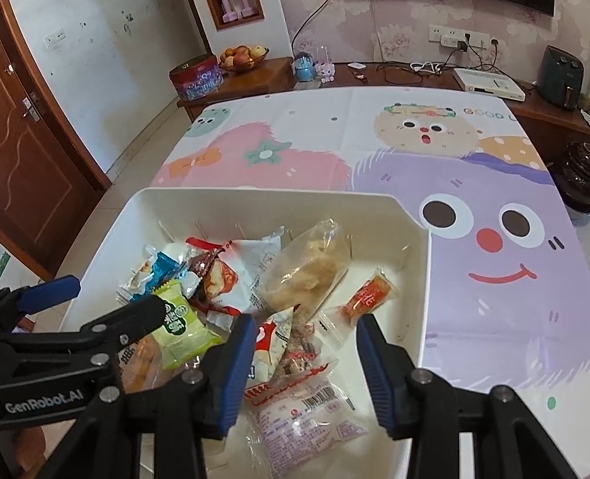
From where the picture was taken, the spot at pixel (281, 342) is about 20.2 cm away.
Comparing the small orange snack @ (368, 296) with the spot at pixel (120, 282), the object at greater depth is the spot at pixel (120, 282).
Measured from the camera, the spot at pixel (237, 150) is 45.9 cm away.
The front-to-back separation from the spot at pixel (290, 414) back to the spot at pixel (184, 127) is 193.5 cm.
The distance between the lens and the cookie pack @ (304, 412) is 17.4 cm.
